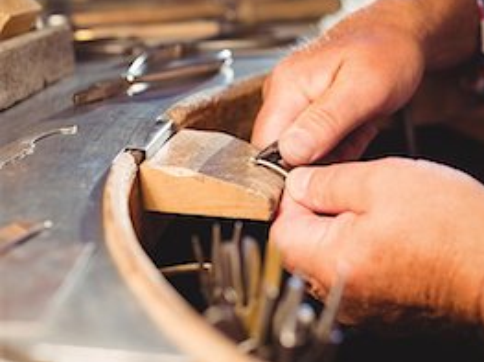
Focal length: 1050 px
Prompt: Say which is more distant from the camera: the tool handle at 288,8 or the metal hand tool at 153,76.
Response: the tool handle

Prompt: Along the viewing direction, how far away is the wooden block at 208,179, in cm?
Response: 61.6 cm

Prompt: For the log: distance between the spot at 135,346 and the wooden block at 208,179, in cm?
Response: 16.3 cm

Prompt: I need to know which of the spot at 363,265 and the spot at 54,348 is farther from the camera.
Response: the spot at 363,265

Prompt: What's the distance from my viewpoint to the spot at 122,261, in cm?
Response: 51.8 cm

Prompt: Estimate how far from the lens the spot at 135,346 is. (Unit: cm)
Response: 47.4 cm

